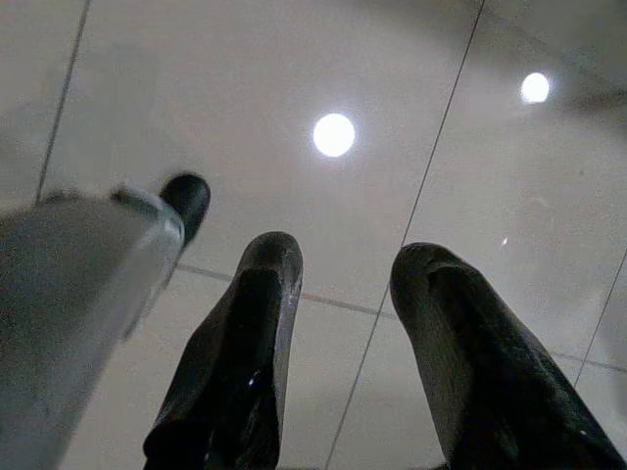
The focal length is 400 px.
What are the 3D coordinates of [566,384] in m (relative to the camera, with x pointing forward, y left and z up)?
(0.069, -0.044, -0.027)

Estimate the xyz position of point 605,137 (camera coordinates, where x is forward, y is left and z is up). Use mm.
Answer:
(878, -648, 206)

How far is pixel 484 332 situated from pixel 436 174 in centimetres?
70.7

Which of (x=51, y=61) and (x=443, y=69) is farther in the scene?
(x=443, y=69)

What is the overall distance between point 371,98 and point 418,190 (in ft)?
0.61

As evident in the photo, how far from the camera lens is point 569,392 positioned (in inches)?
2.76

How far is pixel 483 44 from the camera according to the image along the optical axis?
27.95 inches

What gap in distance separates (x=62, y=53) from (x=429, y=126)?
58.0cm

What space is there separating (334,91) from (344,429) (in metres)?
0.63

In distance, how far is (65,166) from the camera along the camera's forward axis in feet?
1.85

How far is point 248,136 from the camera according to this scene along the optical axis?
0.63m

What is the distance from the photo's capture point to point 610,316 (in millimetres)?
957

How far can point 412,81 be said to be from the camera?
2.252 ft

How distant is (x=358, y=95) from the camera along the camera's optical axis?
0.66 meters

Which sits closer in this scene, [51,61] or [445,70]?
[51,61]

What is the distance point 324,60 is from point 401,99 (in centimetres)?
14.9

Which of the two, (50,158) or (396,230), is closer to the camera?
(50,158)

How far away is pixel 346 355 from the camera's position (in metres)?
0.74

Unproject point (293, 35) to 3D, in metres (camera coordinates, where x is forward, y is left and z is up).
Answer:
(0.620, 0.032, 0.305)

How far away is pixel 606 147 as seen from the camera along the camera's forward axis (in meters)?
0.88

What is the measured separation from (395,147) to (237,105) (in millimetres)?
279
